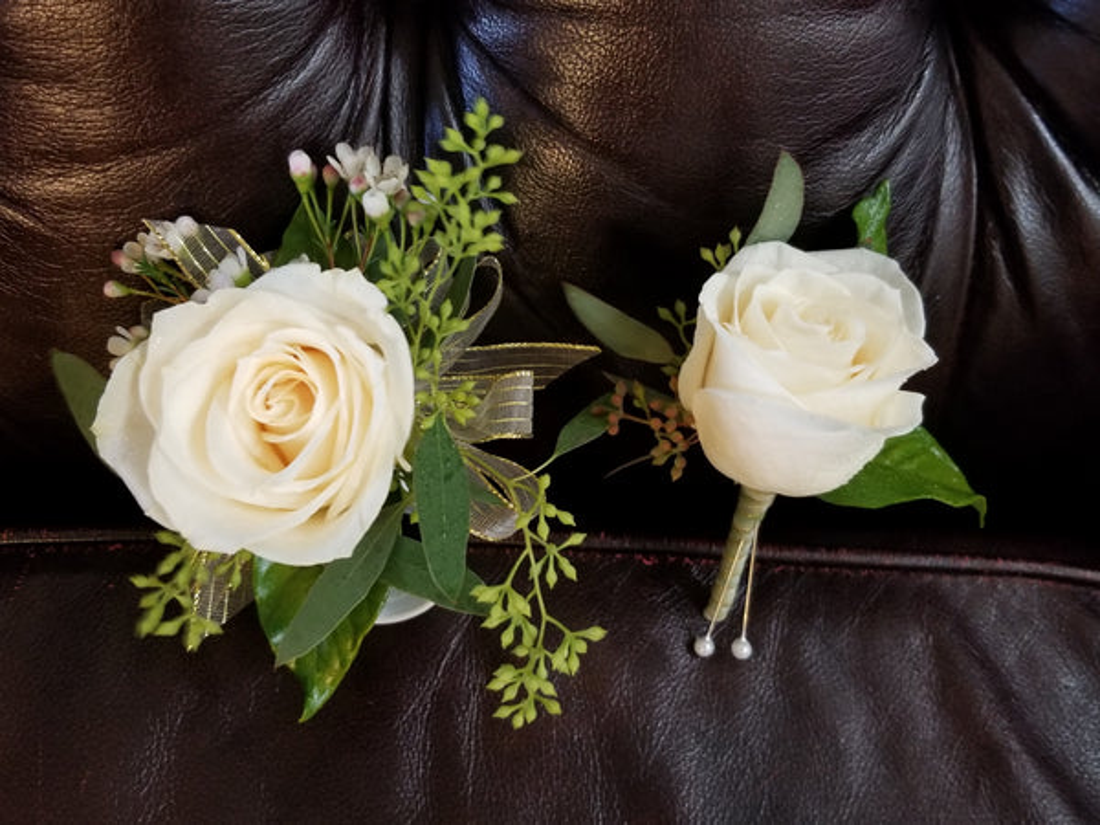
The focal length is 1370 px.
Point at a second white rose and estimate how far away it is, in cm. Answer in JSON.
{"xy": [266, 415], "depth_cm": 27.3}
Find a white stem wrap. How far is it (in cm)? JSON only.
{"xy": [737, 550], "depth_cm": 35.4}
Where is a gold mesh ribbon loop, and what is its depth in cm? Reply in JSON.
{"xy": [204, 248], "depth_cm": 31.5}
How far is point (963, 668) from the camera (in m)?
0.377
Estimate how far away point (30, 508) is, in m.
0.400
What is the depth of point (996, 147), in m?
0.339
